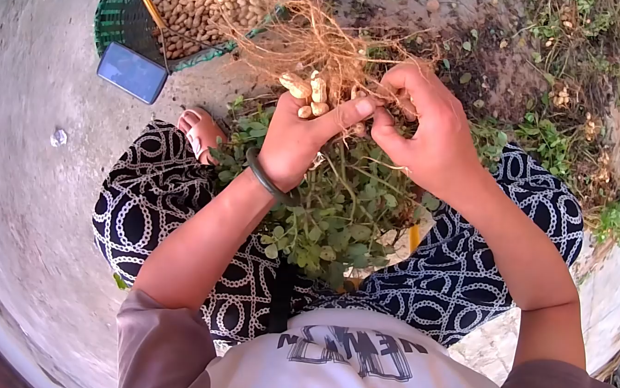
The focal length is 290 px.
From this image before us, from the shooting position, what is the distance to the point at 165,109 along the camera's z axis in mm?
706

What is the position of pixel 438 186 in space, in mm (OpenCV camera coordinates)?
(108, -7, 224)

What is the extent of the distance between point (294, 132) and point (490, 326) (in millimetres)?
1434

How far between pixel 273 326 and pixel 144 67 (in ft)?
1.691

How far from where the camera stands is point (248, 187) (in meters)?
0.254

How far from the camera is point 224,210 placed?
0.261 metres

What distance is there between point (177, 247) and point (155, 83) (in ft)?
1.214

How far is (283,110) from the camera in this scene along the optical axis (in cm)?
24.7

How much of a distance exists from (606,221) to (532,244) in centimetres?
98.1

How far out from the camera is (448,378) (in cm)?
19.7

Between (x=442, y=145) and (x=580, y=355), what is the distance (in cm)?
29.7

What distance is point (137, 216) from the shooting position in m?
0.287

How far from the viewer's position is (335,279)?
469 millimetres

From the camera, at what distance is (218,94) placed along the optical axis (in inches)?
26.85

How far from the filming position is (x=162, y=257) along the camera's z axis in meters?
0.264

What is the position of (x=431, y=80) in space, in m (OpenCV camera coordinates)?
(0.090, -0.088, 0.191)

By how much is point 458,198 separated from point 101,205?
0.393 metres

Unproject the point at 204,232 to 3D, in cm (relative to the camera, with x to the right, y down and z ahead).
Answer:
(-10.5, 3.6, 26.5)
